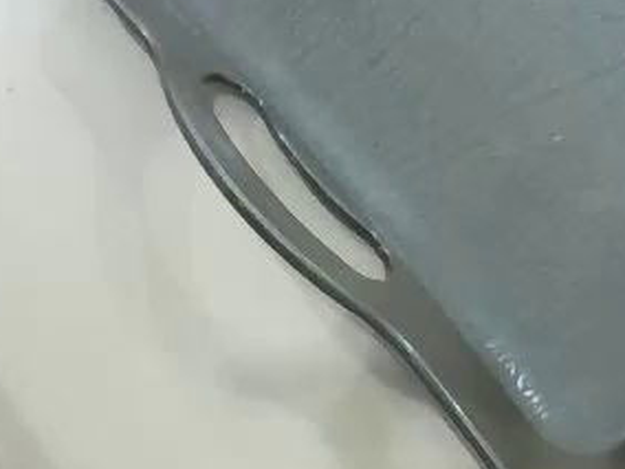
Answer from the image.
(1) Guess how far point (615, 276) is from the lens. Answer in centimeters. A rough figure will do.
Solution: Somewhere near 24 centimeters.
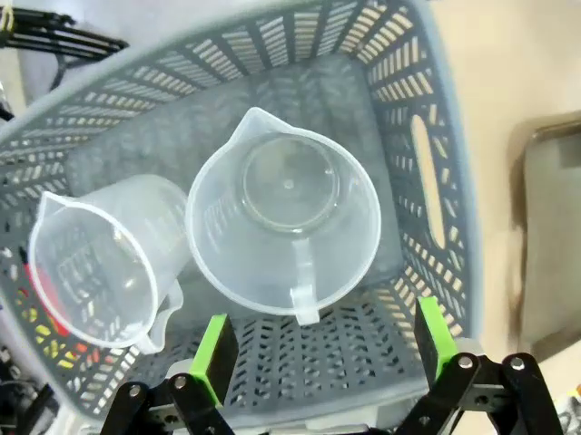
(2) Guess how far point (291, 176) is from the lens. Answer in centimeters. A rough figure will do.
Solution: Somewhere near 26 centimeters.
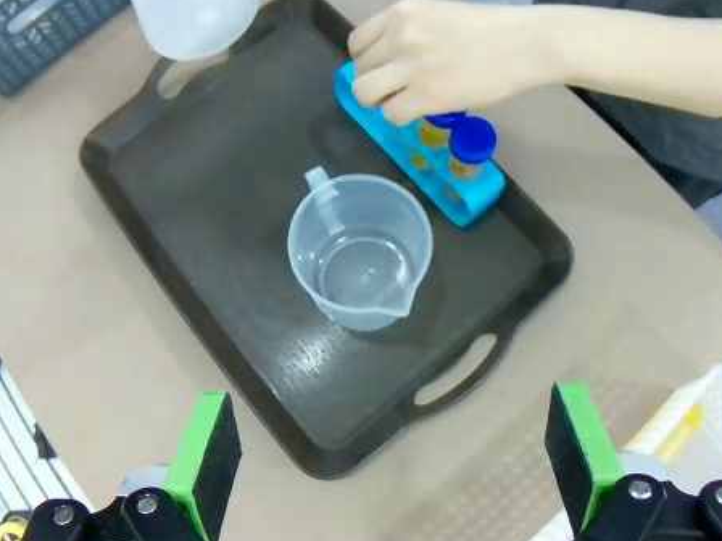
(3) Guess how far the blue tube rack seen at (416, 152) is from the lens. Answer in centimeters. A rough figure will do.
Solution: Somewhere near 47 centimeters.
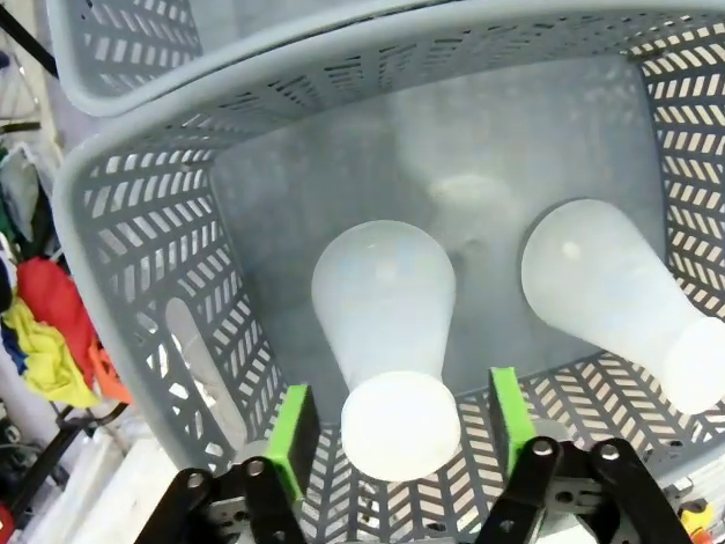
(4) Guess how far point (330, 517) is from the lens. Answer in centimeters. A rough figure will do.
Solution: Somewhere near 21 centimeters.
